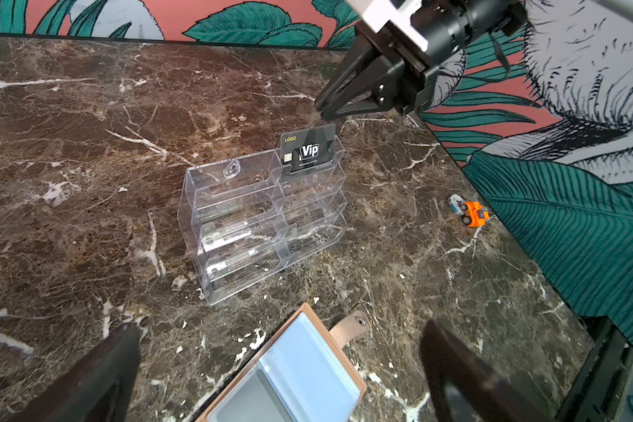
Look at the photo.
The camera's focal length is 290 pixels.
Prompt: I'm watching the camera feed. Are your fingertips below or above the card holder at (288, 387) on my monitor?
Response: above

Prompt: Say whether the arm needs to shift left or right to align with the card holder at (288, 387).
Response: right

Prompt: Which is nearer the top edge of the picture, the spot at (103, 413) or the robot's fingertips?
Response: the robot's fingertips

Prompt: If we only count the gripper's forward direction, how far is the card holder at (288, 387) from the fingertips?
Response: 10.1cm

